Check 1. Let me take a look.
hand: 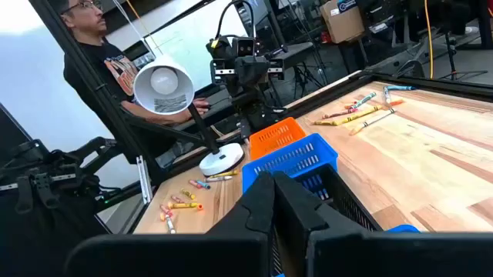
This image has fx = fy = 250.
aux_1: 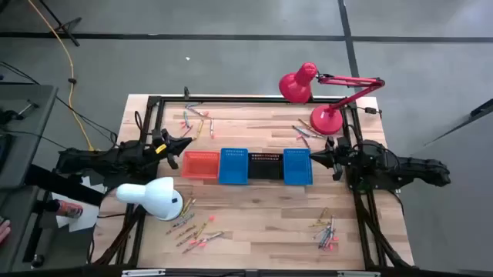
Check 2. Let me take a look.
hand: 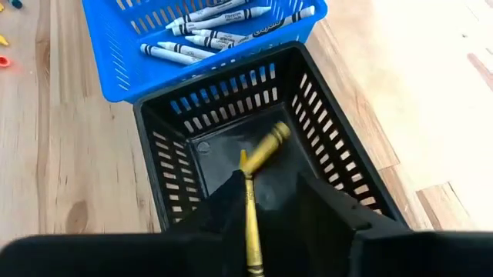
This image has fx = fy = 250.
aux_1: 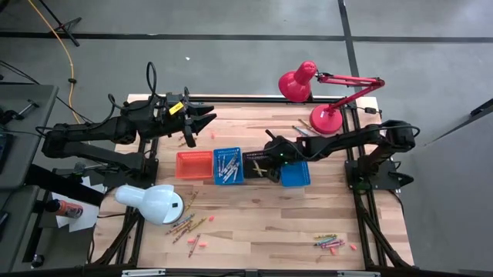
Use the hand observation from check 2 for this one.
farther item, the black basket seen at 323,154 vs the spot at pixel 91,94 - The spot at pixel 91,94.
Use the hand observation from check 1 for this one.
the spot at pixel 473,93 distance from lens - 428 mm.
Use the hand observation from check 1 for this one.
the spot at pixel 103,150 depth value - 930 mm.
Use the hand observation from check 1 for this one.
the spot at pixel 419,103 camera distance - 499 mm.
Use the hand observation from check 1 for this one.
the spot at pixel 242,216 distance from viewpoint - 65 mm.
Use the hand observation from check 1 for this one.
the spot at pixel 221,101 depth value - 1238 mm.
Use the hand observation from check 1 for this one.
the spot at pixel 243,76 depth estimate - 556 mm.
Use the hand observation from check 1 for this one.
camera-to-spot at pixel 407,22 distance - 2426 mm.
